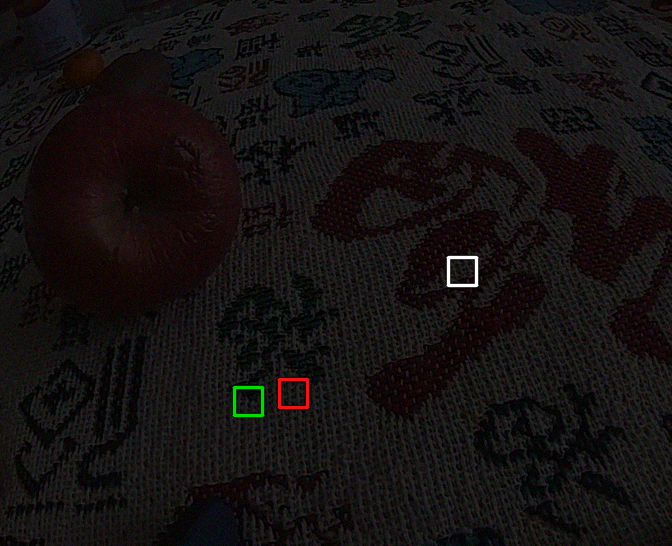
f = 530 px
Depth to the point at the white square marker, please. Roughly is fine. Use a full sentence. The distance between the lens and the point at the white square marker is 0.15 m.
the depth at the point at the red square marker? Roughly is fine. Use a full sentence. From where the picture was taken, the point at the red square marker is about 0.13 m away.
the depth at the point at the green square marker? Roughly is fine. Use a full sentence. The depth of the point at the green square marker is 0.13 m.
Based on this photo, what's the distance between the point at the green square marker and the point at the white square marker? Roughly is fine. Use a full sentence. The actual distance between the point at the green square marker and the point at the white square marker is close to 0.07 m.
